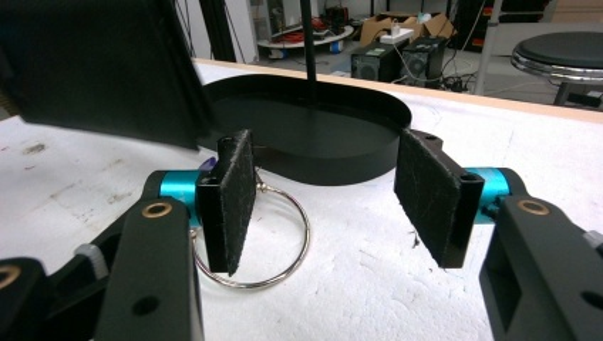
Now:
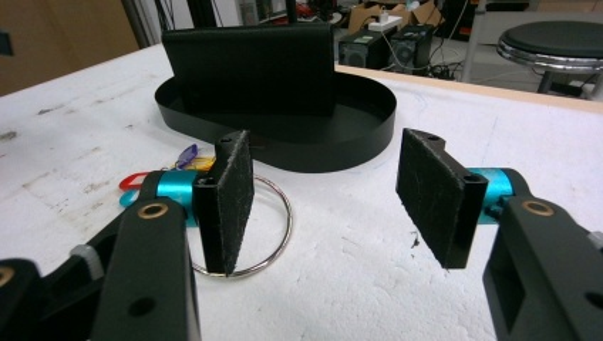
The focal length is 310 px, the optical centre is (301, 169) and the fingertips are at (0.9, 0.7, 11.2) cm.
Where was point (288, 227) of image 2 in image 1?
[306, 239]
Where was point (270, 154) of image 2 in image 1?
[286, 166]
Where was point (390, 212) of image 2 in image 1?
[406, 225]
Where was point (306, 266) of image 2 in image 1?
[324, 278]
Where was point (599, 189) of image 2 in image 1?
out of view
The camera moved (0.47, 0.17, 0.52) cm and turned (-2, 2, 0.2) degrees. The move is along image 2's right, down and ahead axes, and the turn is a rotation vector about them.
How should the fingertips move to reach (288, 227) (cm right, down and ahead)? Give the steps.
Match in image 1: (306, 239)
Lens distortion: small
With the camera's turn undone = (306, 239) rotated by (2, -2, -0.2) degrees = (295, 228)
Shift in x = 295 − 288 = 7 px, too small to triangulate
Estimated depth ≈ 22.0 cm
Right of the camera = (x − centre x) × depth ÷ focal length = (288 − 301) × 22.0 ÷ 310 = -0.9 cm
Down from the camera = (y − centre y) × depth ÷ focal length = (227 − 169) × 22.0 ÷ 310 = 4.1 cm
From the fingertips = (right, down, depth) − fingertips = (-0.9, 4.1, 22.0) − (0.9, 0.7, 11.2) = (-1.8, 3.4, 10.8) cm
Would the fingertips close on that exact spot? no
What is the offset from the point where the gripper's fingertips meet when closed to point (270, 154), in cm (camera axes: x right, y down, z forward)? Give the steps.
Match in image 1: (286, 166)
Lens distortion: small
With the camera's turn undone = (286, 166) rotated by (2, -2, -0.2) degrees = (275, 155)
Shift in x = 275 − 270 = 5 px, too small to triangulate
Estimated depth ≈ 27.4 cm
Right of the camera = (x − centre x) × depth ÷ focal length = (270 − 301) × 27.4 ÷ 310 = -2.7 cm
Down from the camera = (y − centre y) × depth ÷ focal length = (154 − 169) × 27.4 ÷ 310 = -1.3 cm
From the fingertips = (right, down, depth) − fingertips = (-2.7, -1.3, 27.4) − (0.9, 0.7, 11.2) = (-3.6, -2.0, 16.2) cm
Would the fingertips close on that exact spot? no
